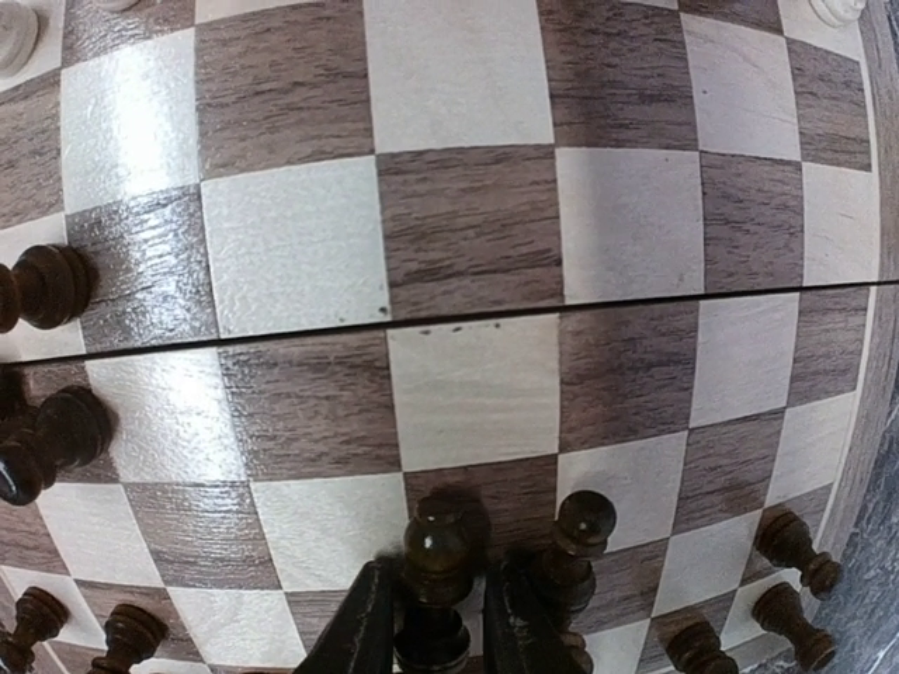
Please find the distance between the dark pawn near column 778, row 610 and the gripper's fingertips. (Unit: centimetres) 11.1
